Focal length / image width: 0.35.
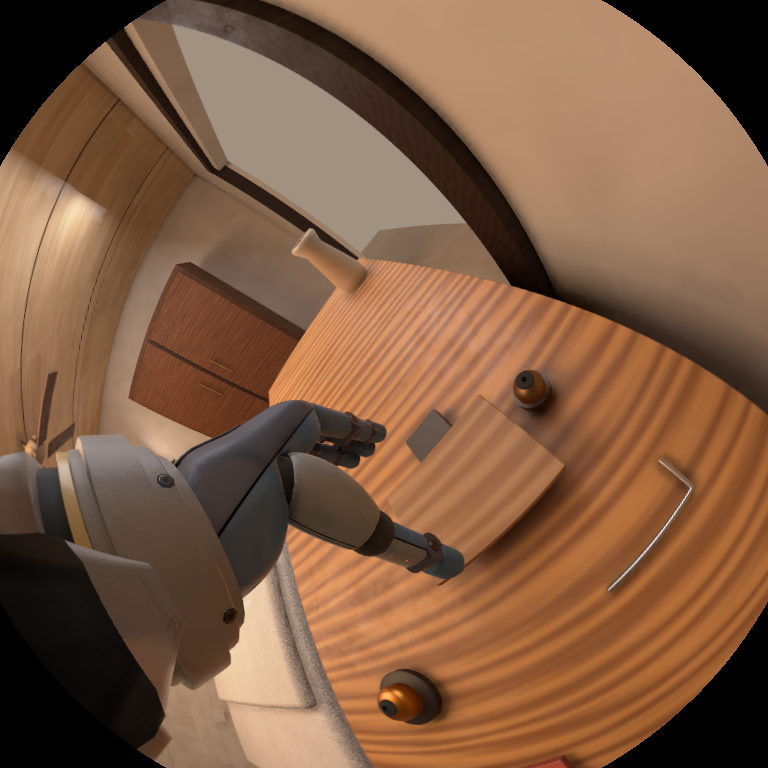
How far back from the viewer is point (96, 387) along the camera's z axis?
201.9 cm

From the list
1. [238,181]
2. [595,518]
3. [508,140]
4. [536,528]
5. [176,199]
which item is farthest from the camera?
[176,199]

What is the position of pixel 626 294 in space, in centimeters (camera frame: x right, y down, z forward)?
(41.4, -15.3, 30.2)

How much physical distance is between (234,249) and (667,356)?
3429mm

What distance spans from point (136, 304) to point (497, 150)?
12.447ft

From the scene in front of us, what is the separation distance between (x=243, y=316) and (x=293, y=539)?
7.616 feet

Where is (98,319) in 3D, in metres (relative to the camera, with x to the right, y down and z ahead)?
(-2.975, -0.672, 1.553)

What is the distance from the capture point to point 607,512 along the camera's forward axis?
155 millimetres

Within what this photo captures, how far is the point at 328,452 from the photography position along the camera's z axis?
0.17 m

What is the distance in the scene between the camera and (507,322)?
32.9 cm

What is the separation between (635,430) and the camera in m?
0.16

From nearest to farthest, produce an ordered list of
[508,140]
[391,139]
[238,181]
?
1. [508,140]
2. [391,139]
3. [238,181]

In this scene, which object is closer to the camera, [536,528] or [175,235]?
[536,528]

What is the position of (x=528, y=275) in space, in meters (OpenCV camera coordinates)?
(0.297, -0.223, 0.460)

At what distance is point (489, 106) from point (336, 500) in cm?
41.8

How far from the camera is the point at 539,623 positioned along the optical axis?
14.2 centimetres

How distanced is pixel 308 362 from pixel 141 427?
4.03m

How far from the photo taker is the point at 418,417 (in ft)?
1.24

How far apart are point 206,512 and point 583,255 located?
527mm

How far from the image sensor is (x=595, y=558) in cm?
14.2

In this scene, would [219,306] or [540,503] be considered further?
[219,306]

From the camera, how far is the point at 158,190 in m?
1.38

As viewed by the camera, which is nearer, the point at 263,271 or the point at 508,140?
the point at 508,140
